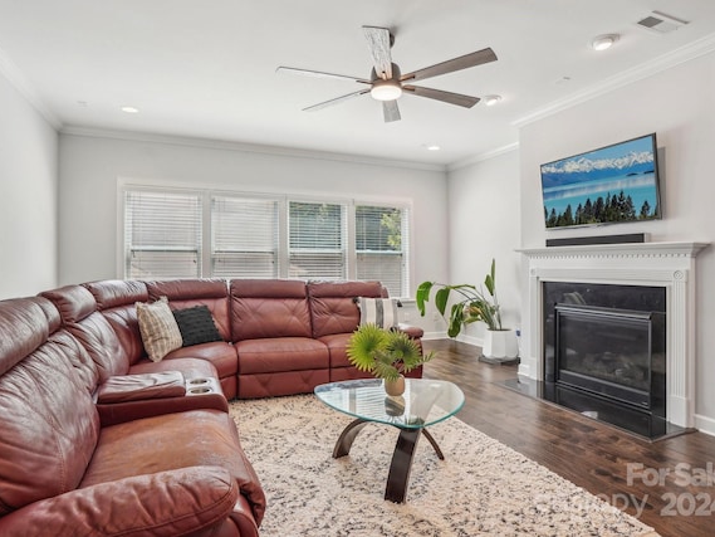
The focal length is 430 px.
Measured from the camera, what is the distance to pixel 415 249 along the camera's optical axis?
21.6ft

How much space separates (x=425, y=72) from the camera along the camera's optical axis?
102 inches

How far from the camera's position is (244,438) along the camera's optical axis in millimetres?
2844

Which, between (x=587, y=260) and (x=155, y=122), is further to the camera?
(x=155, y=122)

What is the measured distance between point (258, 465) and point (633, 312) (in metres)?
3.06

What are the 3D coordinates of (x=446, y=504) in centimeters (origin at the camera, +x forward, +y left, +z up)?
(206, -42, -113)

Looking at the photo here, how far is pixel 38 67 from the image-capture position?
3361mm

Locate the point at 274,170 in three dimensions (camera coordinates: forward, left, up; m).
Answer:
(5.71, 1.10, 1.30)

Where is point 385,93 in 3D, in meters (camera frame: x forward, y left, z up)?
(2.84, -0.18, 1.15)

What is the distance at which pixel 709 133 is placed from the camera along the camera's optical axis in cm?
301

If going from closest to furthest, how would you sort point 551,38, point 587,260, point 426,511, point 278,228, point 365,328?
point 426,511 → point 365,328 → point 551,38 → point 587,260 → point 278,228

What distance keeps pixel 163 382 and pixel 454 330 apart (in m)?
3.93

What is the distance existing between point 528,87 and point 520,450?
2953mm

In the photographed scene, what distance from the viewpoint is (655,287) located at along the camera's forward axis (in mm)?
3306

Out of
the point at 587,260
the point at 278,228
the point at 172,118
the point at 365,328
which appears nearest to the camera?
the point at 365,328

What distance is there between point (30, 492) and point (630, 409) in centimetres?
383

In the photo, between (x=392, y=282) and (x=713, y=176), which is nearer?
(x=713, y=176)

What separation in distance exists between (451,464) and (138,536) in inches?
73.7

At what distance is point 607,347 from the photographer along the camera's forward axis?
3.73m

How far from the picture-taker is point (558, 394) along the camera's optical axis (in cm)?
382

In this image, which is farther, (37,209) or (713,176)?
(37,209)

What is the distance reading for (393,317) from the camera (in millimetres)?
4429

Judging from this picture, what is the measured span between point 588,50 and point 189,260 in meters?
4.61
